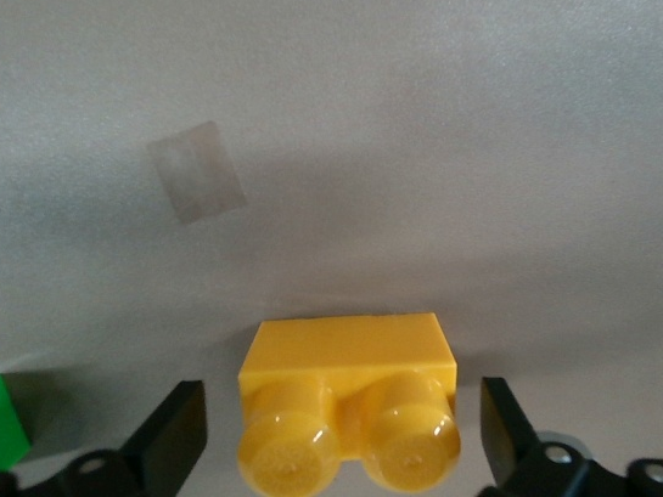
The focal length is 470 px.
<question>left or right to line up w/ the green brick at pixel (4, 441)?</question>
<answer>Left</answer>
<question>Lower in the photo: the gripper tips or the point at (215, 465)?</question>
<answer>The point at (215, 465)</answer>
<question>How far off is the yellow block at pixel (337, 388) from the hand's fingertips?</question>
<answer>28 mm</answer>
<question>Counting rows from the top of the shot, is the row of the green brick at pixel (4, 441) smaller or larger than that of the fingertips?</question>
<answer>Larger</answer>
